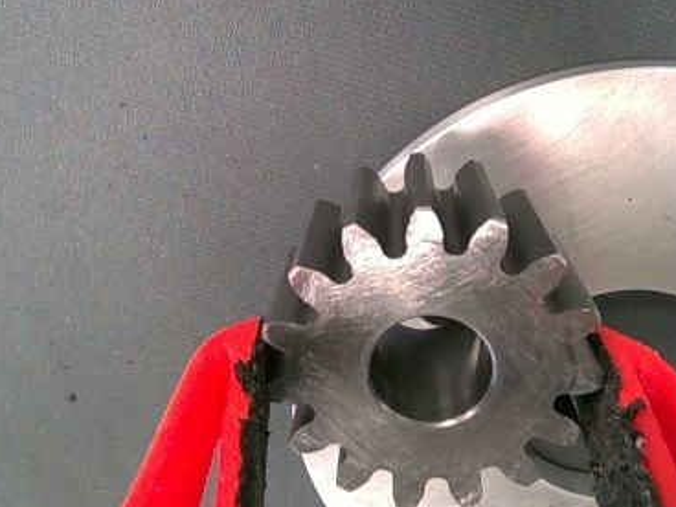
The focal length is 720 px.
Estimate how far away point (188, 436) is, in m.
0.073
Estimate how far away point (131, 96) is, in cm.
13.5
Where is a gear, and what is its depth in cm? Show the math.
Location: (447, 351)
Edge pixels: (289, 274), (569, 394)
Size in pixels = √((569 - 289)² + (394 - 274)²) = 305 px
Real size ≈ 3.7 cm
Depth = focal length × real size / size in pixels = 720 × 3.7 / 305 = 8.7 cm
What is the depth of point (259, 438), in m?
0.079
